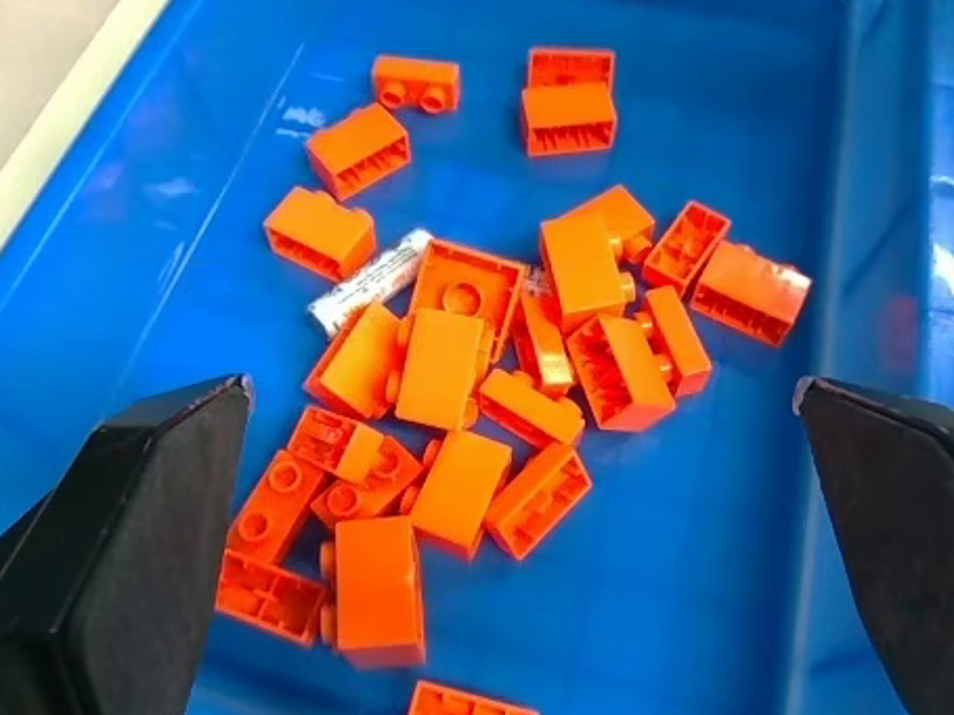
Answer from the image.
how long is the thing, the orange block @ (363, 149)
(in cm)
3.3 centimeters

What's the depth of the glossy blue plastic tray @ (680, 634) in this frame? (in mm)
210 millimeters

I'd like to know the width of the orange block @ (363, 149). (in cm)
2.3 centimeters

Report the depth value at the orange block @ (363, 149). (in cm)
27.5 centimeters

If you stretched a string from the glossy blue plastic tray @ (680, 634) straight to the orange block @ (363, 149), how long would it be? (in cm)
17.8 centimeters

